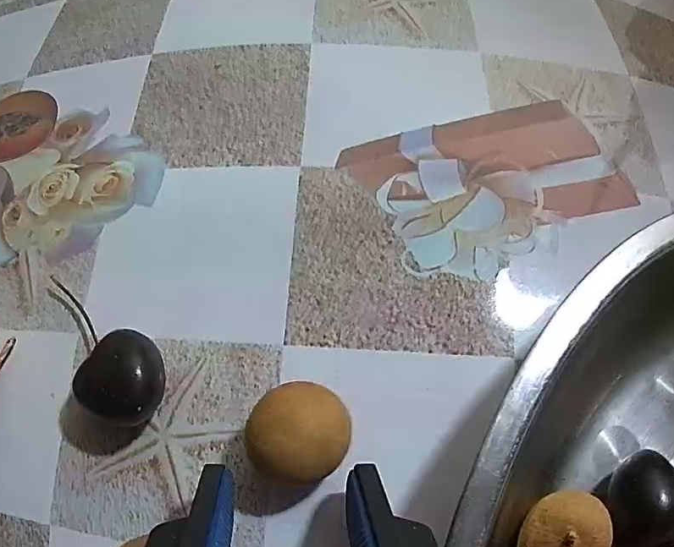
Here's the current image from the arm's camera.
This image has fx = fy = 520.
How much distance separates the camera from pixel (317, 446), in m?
0.119 m or so.
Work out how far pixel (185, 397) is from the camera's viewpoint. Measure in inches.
It's roughly 5.6 in from the lens.
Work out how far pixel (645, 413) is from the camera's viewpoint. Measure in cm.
Close to 13.4 cm.
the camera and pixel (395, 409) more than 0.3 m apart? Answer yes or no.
no
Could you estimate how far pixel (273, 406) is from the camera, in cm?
Depth: 12.3 cm.
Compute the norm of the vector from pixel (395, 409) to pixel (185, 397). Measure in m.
It's about 0.060 m.
